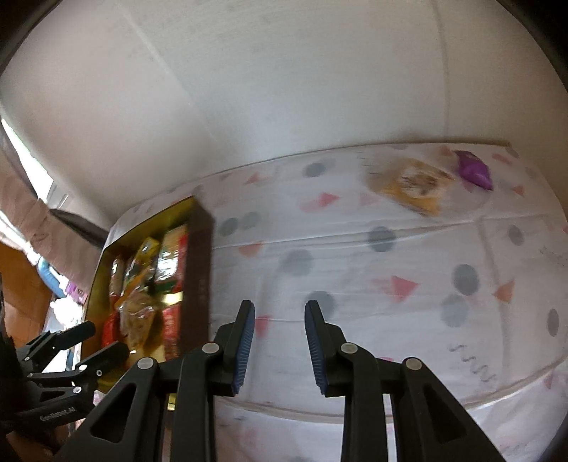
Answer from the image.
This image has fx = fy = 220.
the point at (329, 402) camera depth: 0.15 m
estimated depth of the point at (421, 353): 0.14 m
the point at (180, 112) depth: 0.29 m
which farther the point at (348, 156) or the point at (382, 247): the point at (348, 156)
the point at (339, 268) depth value: 0.21 m
the point at (113, 291) distance to camera: 0.31 m
dist the point at (382, 247) to the point at (180, 112): 0.36 m
